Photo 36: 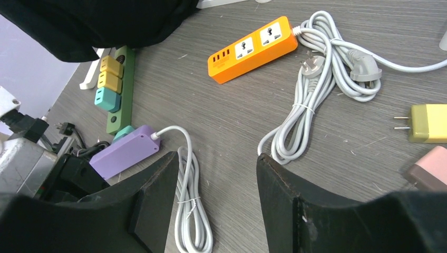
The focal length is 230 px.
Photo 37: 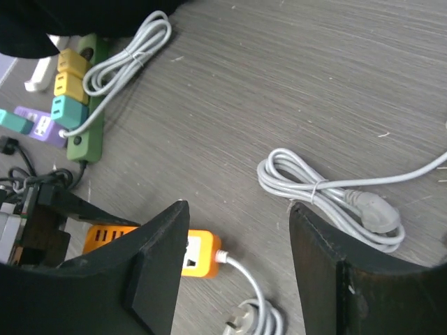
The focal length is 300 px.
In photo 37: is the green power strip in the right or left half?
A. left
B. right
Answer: A.
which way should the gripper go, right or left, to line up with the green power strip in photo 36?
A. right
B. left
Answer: B.
